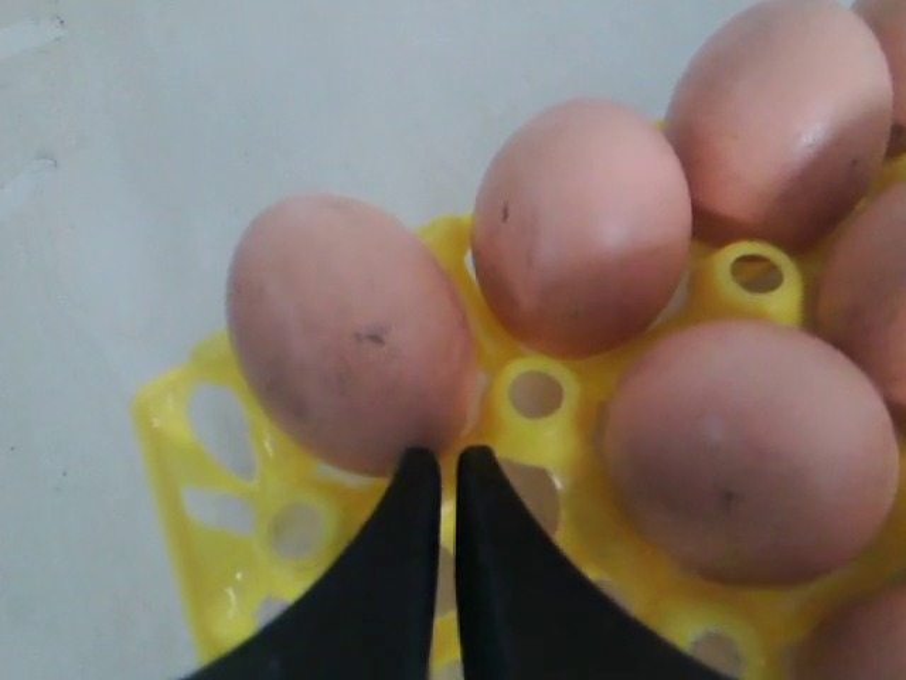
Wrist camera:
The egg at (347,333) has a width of 0.040 m.
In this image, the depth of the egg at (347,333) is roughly 0.113 m.
